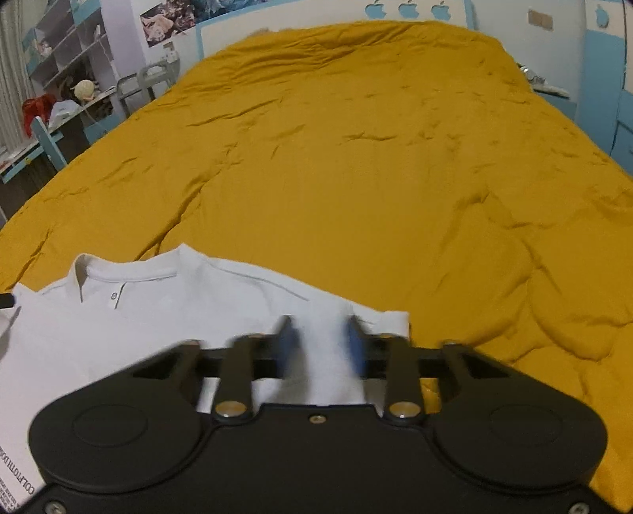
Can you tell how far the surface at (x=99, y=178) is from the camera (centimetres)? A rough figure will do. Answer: Roughly 51 centimetres
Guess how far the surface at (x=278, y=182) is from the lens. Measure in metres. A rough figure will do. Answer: Roughly 0.31 metres
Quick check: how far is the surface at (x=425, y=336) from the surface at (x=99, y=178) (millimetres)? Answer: Roughly 686 millimetres
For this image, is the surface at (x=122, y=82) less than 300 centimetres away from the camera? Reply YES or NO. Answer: YES
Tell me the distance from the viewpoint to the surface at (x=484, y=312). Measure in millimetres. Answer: Roughly 151 millimetres
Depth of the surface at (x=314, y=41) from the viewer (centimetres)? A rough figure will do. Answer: Roughly 95 centimetres
